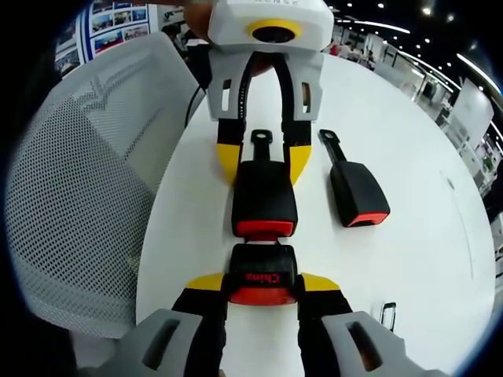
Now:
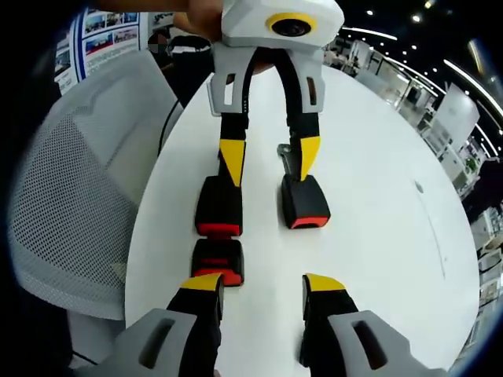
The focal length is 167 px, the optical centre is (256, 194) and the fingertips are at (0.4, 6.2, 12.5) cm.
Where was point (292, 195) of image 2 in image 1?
[350, 188]
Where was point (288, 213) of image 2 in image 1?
[343, 209]
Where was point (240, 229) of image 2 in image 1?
[292, 229]
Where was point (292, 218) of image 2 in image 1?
[351, 215]
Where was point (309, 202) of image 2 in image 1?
[367, 197]
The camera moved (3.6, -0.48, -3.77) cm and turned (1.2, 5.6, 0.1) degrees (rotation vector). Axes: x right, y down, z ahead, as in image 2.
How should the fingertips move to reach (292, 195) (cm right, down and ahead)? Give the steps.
Match in image 1: (350, 188)
Lens distortion: too large to triangulate
Depth ≈ 19.5 cm
Right of the camera = (x - centre x) * depth / focal length = (292 - 256) * 19.5 / 167 = 4.2 cm
Down from the camera = (y - centre y) * depth / focal length = (195 - 194) * 19.5 / 167 = 0.1 cm
From the fingertips = (right, down, depth) - fingertips = (4.2, 0.1, 19.5) - (0.4, 6.2, 12.5) = (3.8, -6.1, 7.0) cm
Between the fingers? no
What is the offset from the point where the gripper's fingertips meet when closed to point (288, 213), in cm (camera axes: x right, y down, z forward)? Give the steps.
Match in image 1: (343, 209)
Lens distortion: too large to triangulate
Depth ≈ 19.6 cm
Right of the camera = (x - centre x) * depth / focal length = (288 - 256) * 19.6 / 167 = 3.8 cm
Down from the camera = (y - centre y) * depth / focal length = (213 - 194) * 19.6 / 167 = 2.2 cm
From the fingertips = (right, down, depth) - fingertips = (3.8, 2.2, 19.6) - (0.4, 6.2, 12.5) = (3.4, -4.0, 7.1) cm
Between the fingers? no
